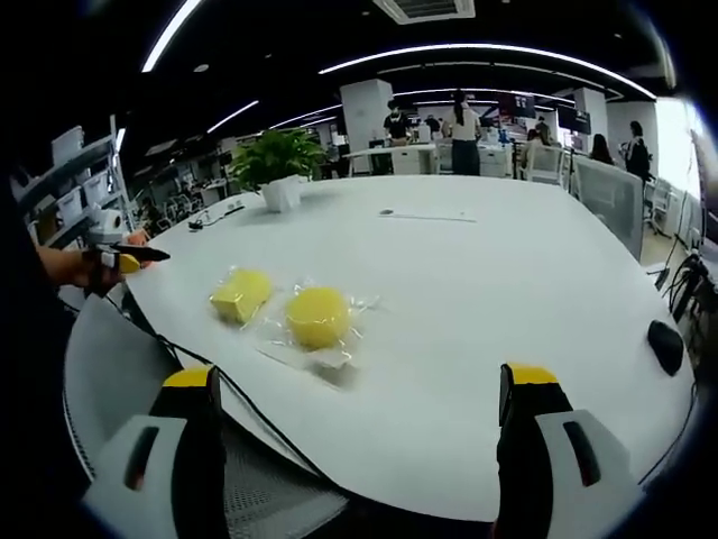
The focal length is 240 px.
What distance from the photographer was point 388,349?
0.261 meters

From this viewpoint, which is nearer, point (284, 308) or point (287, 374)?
point (287, 374)

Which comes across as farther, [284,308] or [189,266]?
[189,266]

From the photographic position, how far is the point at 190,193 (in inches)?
183.69

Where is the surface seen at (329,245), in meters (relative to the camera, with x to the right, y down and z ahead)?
(-0.071, -0.044, 0.531)

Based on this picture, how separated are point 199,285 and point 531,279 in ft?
2.239

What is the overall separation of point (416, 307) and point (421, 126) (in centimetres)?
570.0

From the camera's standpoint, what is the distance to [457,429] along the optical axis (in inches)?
6.36

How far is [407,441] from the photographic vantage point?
0.163 meters

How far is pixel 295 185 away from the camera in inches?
33.89

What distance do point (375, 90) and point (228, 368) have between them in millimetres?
6045

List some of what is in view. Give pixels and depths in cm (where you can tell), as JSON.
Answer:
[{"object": "black cable", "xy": [248, 403]}, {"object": "potted plant", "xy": [273, 168], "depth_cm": 76.7}]

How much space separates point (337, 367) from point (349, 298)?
0.452 ft

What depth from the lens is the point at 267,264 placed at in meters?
0.500

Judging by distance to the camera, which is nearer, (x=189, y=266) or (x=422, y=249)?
(x=422, y=249)

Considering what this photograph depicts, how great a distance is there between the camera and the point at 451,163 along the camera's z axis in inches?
103.13

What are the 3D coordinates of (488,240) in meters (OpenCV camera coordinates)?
(0.265, -0.050, 0.438)

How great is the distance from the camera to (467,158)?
7.760ft
